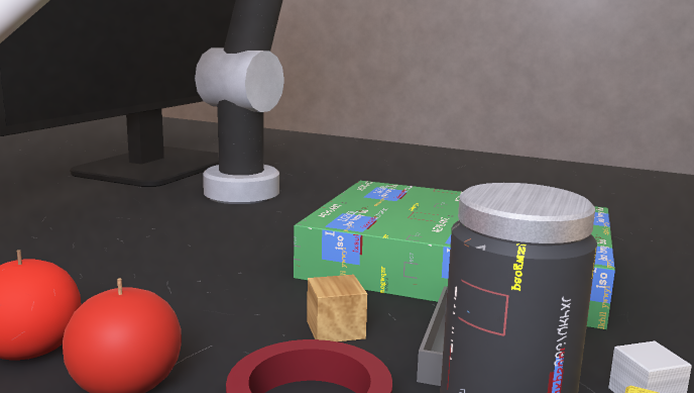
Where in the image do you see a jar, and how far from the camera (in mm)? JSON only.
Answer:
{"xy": [515, 306], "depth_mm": 317}

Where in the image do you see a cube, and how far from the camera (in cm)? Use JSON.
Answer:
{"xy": [649, 370], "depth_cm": 40.8}

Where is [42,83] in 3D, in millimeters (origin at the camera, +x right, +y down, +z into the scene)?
(-384, -143, 825)

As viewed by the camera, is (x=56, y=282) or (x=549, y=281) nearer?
(x=549, y=281)

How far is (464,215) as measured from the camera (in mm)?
333

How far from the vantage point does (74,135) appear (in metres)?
1.30

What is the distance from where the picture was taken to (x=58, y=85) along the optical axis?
0.85 m

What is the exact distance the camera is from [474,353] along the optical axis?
0.33 metres

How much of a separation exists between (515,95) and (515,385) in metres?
2.60

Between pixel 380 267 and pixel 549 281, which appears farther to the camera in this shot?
pixel 380 267

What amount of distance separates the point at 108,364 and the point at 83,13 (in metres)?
0.62

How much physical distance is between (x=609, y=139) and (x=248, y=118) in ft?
7.30

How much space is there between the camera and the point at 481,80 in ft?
9.24

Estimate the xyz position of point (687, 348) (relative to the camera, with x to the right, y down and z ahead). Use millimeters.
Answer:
(267, 119, 506)

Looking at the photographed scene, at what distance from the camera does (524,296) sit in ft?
1.03

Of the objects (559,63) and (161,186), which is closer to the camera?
(161,186)

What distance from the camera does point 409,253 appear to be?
576 millimetres

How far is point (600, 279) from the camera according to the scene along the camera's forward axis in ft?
1.72

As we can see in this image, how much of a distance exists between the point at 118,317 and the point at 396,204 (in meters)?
0.35
